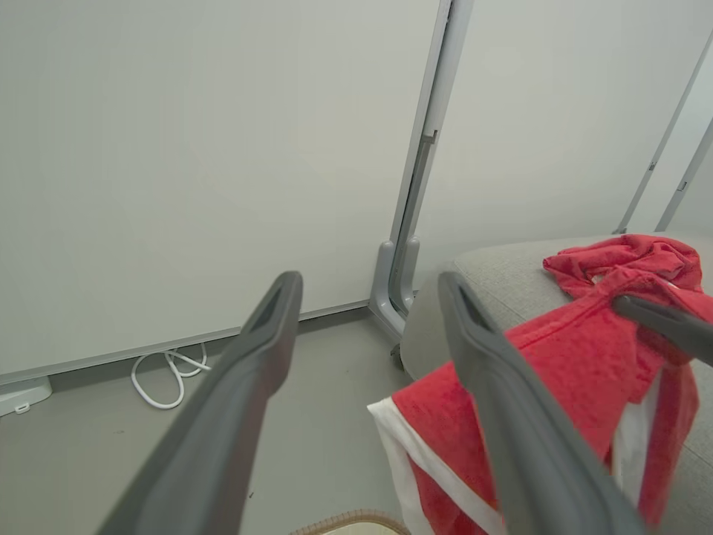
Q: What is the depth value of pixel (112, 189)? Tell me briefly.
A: About 540 millimeters.
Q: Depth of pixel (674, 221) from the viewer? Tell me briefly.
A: I'd estimate 1251 millimeters.
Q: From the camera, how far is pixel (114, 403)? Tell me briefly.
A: Looks like 665 millimeters.
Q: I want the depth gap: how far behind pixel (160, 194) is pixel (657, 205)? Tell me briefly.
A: It's 712 millimeters deeper.
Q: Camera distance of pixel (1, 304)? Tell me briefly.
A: 544 millimeters or so.
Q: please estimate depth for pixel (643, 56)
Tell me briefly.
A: 934 millimeters from the camera.
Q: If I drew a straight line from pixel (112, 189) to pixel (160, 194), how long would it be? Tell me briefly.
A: Somewhere around 62 millimeters.
